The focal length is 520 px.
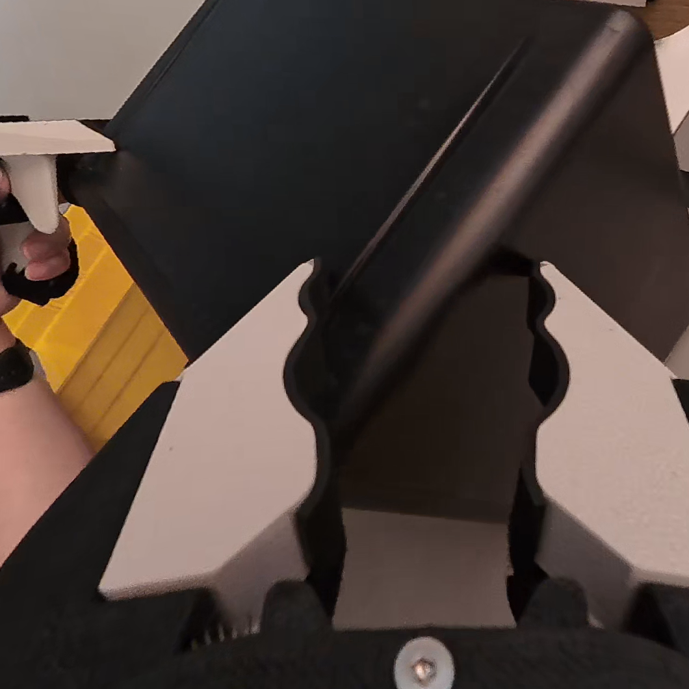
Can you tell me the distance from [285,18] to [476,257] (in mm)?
160

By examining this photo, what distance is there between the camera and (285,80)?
0.677 ft

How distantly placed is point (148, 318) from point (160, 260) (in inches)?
11.84

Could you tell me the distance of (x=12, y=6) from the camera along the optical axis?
2.357 metres

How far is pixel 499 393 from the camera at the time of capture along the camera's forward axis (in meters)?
0.169

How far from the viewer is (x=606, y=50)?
12.4 centimetres

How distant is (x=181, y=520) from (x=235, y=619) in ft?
0.046

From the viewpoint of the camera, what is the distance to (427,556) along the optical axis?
337 mm

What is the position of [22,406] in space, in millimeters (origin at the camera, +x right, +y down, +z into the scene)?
(-225, 42, 430)

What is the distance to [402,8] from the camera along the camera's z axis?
0.177 metres

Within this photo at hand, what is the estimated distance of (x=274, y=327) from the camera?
108mm

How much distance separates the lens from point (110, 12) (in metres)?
2.515

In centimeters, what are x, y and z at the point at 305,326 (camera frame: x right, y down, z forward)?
(-0.7, -0.4, 10.8)

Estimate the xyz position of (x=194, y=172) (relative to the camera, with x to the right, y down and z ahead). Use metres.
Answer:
(-0.059, -0.072, 0.224)

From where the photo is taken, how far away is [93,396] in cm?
50.8
